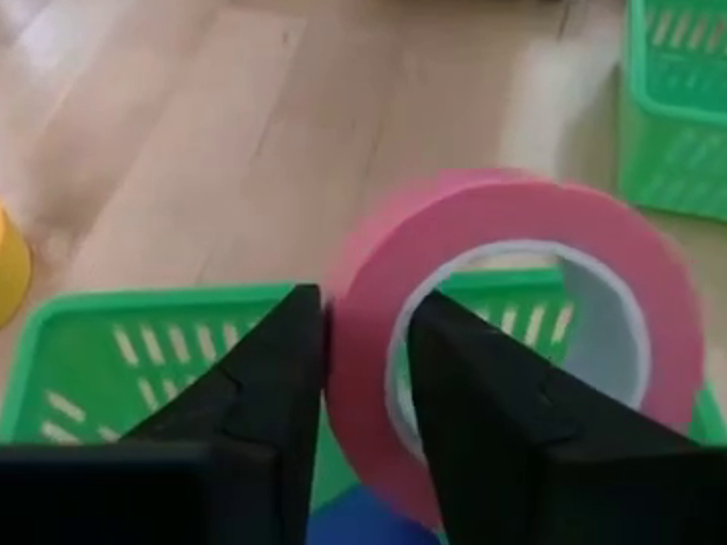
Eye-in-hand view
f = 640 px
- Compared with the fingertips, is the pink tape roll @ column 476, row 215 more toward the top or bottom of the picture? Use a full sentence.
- The pink tape roll @ column 476, row 215 is closer to the top edge than the fingertips.
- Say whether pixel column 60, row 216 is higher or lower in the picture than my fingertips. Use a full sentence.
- Pixel column 60, row 216 is higher in the picture.
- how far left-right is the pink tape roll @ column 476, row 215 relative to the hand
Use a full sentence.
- Lining my fingers up with the pink tape roll @ column 476, row 215 takes a sideways move of 1.6 centimetres right.
